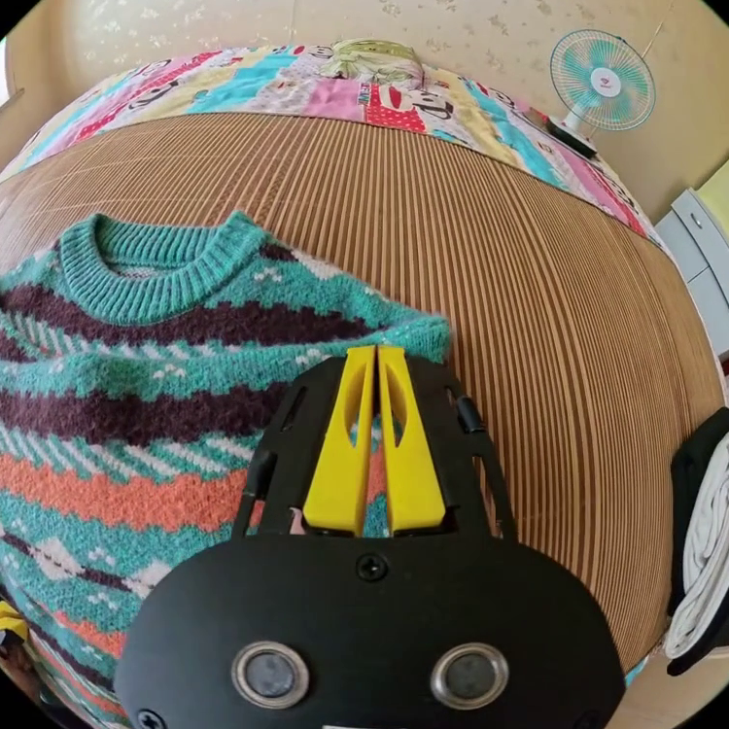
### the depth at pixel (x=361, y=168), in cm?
It's roughly 28.1 cm from the lens.

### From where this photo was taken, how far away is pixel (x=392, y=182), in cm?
Estimated at 27.9 cm.

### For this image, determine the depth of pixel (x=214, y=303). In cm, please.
Close to 17.1 cm.

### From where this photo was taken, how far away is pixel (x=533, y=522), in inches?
6.6 in or so.

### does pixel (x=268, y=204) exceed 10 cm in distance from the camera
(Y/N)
Y.

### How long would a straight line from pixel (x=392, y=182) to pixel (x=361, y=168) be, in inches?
About 1.7 in.

